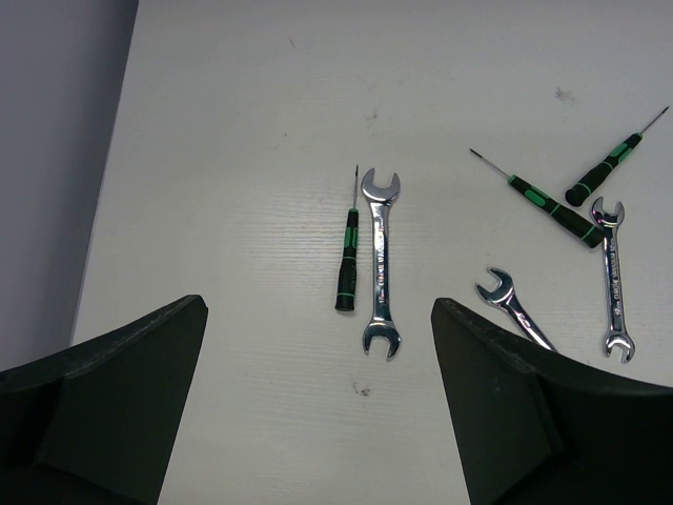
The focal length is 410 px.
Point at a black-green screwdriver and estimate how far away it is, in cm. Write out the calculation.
Pixel: (348, 258)
Opposite edges: (344, 311), (356, 166)
Size in pixels = √((356 - 344)² + (311 - 166)²) = 145 px
Real size ≈ 14.6 cm
Distance from the camera = focal length × real size / size in pixels = 410 × 14.6 / 145 = 41.3 cm
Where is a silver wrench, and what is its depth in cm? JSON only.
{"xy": [379, 262], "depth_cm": 38.5}
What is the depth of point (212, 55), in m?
0.461
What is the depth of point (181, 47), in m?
0.467
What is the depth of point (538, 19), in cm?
43.4
